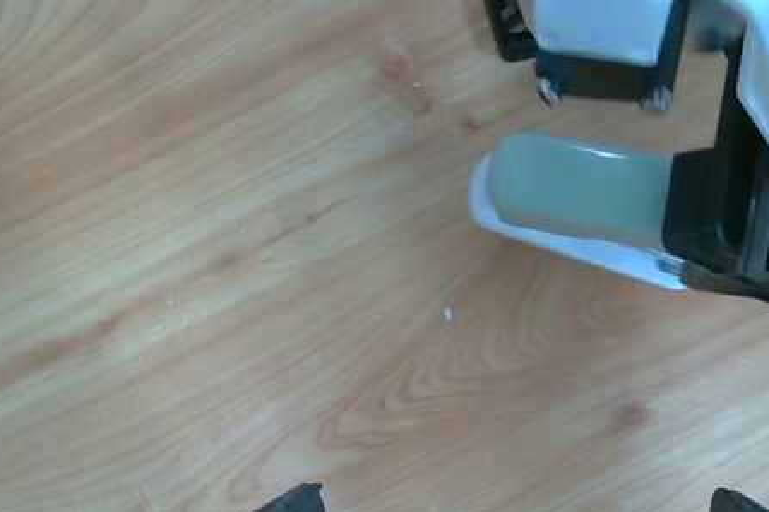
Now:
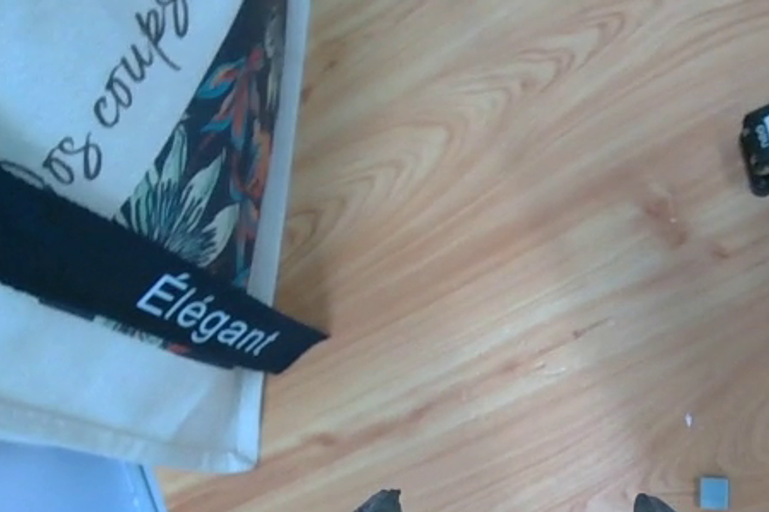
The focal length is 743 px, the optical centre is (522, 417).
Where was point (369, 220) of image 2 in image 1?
[0, 62]
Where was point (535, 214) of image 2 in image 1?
[245, 68]
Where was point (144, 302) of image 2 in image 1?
out of view
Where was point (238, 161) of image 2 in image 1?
out of view
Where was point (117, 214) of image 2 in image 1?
out of view
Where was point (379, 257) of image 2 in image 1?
[23, 116]
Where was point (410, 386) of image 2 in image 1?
[90, 290]
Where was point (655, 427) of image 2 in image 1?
[412, 323]
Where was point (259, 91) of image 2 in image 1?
out of view
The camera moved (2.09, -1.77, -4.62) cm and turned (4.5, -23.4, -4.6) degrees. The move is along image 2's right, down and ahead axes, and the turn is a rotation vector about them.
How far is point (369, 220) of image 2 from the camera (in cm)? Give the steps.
Match in image 1: (0, 62)
Lens distortion: too large to triangulate
Depth ≈ 39.5 cm
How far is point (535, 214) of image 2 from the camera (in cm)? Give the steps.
Match in image 1: (245, 68)
Lens distortion: small
With the camera's turn undone = (245, 68) rotated by (-4.5, 23.4, 4.6) degrees = (587, 146)
Disparity in y = 146 - 214 = -68 px
Pixels from centre = 146 - 417 = -271 px
Depth = (focal length * move down - pixels from centre * move ahead) / disparity = (743 * (-1.77) - (-271) * (-4.62)) / (-68) = (-1315.11 - 1252.02) / (-68) = -2567.13 / (-68) = 37.8 cm
